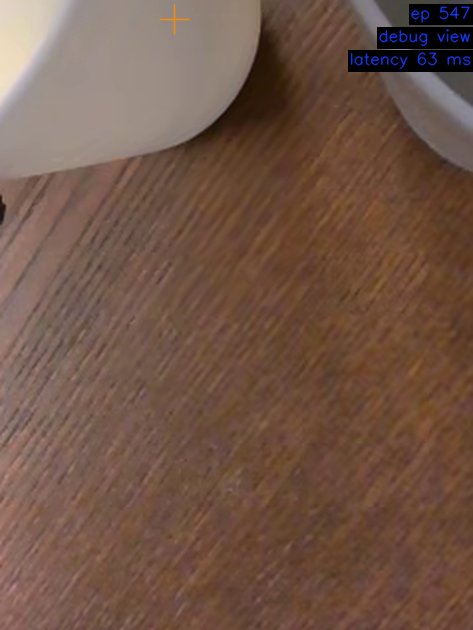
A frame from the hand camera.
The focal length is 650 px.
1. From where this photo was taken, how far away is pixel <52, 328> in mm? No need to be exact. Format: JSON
{"estimate_mm": 160}
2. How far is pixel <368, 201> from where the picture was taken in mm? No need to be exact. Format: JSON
{"estimate_mm": 144}
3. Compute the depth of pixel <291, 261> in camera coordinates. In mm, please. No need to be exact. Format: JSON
{"estimate_mm": 148}
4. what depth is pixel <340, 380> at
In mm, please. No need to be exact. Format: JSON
{"estimate_mm": 150}
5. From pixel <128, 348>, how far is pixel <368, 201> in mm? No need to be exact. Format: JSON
{"estimate_mm": 66}
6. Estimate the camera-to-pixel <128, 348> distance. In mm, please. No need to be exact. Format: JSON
{"estimate_mm": 157}
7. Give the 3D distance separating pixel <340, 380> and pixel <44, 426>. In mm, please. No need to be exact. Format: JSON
{"estimate_mm": 72}
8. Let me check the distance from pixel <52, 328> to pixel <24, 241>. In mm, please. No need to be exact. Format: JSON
{"estimate_mm": 23}
